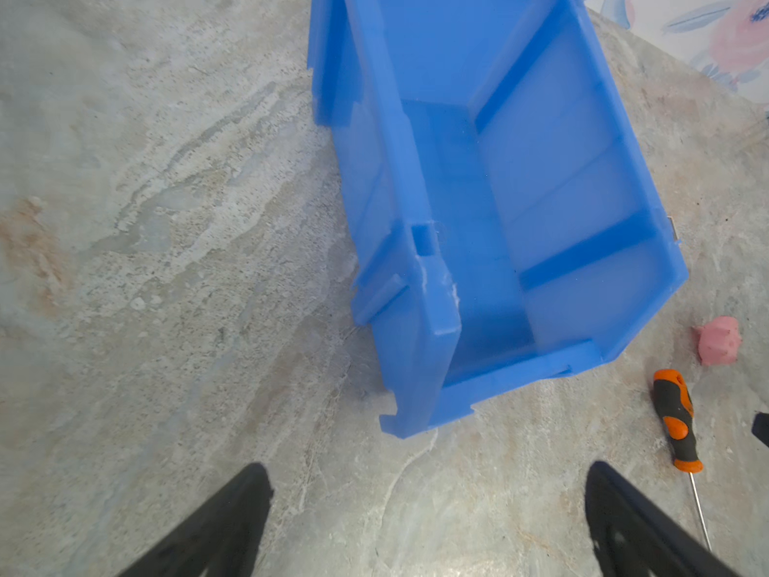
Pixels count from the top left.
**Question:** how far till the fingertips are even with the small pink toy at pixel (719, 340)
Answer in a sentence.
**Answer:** In the gripper's forward direction, the gap from the tips to the small pink toy at pixel (719, 340) measures 20.6 centimeters.

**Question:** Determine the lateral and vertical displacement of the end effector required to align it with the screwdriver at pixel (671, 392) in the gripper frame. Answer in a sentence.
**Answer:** The in-plane displacement from the gripper axis to the screwdriver at pixel (671, 392) amounts to 21.3 centimeters right and 11.2 centimeters down.

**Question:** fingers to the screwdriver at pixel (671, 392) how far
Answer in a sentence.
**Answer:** The gap from the gripper tips to the screwdriver at pixel (671, 392) is around 28.4 centimeters.

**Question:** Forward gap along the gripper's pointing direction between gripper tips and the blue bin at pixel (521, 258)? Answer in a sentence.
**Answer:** Looking down the gripper's axis, the fingertips are behind the blue bin at pixel (521, 258) by 18.2 centimeters.

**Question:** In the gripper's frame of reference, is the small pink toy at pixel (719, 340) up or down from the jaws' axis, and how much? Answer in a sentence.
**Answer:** For the arm to point straight at the small pink toy at pixel (719, 340), its up/down shift in the gripper's frame is 9.8 centimeters down.

